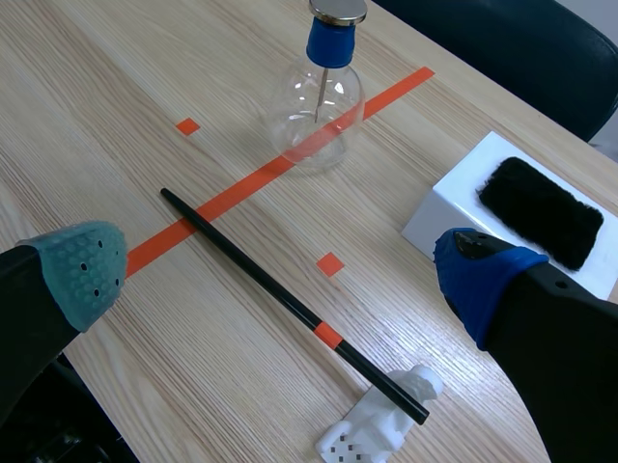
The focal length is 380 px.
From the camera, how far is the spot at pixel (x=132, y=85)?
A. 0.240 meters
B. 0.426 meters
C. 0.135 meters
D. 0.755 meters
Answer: B. 0.426 meters
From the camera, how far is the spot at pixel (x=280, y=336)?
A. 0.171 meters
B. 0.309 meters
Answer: B. 0.309 meters
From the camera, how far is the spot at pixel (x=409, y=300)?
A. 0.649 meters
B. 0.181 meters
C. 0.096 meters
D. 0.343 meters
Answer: D. 0.343 meters
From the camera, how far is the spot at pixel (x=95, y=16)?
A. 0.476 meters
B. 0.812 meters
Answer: A. 0.476 meters
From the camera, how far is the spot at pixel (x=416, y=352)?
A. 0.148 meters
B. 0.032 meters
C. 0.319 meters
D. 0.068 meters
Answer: C. 0.319 meters
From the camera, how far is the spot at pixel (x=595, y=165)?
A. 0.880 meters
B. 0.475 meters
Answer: B. 0.475 meters
